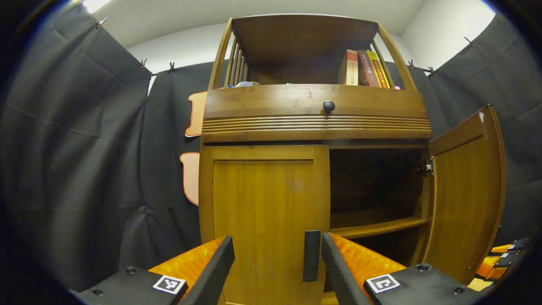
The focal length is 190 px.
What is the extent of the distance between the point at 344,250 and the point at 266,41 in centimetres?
86.9

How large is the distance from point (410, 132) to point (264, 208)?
39.2 centimetres

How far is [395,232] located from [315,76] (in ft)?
2.744

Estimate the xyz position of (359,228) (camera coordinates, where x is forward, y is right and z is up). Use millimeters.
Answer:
(390, 218, -213)

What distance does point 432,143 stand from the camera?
13.37 inches

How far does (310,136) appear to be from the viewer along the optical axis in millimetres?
379

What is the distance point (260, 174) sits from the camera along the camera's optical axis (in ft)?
1.247

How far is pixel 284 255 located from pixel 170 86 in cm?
127.1

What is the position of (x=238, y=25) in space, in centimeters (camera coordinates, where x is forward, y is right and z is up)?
(59.8, -13.8, 59.7)

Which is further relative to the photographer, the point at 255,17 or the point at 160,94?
the point at 160,94

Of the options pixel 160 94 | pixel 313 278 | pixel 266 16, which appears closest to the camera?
pixel 313 278

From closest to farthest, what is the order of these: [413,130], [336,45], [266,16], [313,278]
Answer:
[313,278] → [413,130] → [266,16] → [336,45]

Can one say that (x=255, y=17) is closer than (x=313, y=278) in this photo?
No

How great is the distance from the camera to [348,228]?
410mm

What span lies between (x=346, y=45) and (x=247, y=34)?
1.445 ft

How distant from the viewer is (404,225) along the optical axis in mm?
335

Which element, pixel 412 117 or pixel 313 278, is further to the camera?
pixel 412 117

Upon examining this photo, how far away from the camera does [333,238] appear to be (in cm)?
13.6

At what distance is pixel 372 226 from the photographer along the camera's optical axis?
380 millimetres

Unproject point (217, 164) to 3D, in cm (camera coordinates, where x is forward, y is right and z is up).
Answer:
(39.0, -11.5, -2.9)

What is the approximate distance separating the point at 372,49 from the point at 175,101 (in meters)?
1.150

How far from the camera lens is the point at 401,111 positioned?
36.9 centimetres

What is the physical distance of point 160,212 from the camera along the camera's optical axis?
2.928 ft
